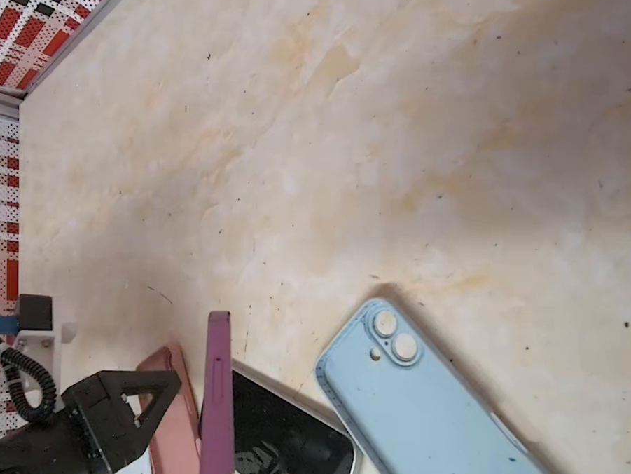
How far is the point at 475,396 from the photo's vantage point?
268mm

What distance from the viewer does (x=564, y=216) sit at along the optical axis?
26.3cm

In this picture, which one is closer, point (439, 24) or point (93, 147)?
point (439, 24)

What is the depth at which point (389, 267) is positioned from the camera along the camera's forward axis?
0.310 m

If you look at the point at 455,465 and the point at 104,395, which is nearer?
the point at 455,465

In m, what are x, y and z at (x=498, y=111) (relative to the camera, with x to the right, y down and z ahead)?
(0.092, -0.060, 0.288)

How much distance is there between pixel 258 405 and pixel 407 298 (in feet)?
0.437

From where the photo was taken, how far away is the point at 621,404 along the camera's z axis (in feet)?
0.788

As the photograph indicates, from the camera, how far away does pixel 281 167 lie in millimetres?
370

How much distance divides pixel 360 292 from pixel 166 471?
254mm

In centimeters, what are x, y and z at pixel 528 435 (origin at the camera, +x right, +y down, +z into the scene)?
(10.2, 9.4, 25.7)

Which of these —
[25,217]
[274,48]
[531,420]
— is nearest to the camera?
[531,420]

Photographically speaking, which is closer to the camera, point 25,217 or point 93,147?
point 93,147

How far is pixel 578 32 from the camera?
272mm

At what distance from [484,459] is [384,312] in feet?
0.299

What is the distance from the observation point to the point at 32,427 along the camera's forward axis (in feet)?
0.947

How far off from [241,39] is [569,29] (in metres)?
0.237

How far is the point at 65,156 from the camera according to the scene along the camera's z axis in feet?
1.963

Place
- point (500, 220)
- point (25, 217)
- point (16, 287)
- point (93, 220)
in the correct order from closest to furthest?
1. point (500, 220)
2. point (93, 220)
3. point (25, 217)
4. point (16, 287)

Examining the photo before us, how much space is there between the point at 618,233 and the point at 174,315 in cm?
32.2

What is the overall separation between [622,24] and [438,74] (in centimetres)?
8.1

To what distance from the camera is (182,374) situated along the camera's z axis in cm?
40.4

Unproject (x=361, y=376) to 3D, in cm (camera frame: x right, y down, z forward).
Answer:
(2.7, 8.5, 31.1)
